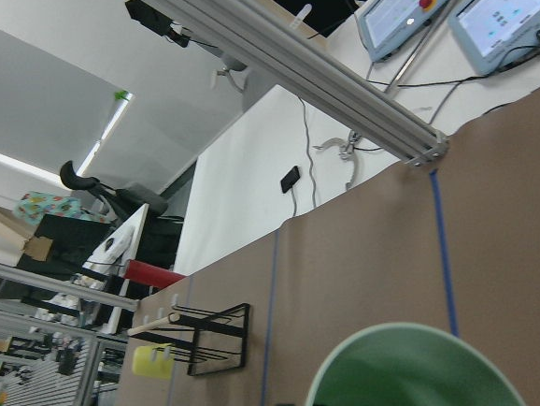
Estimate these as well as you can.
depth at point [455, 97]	82.8 centimeters
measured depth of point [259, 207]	129.6 centimeters
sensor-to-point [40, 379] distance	245.3 centimeters
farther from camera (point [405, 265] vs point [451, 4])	Point [451, 4]
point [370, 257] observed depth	71.3 centimeters
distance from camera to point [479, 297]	53.8 centimeters
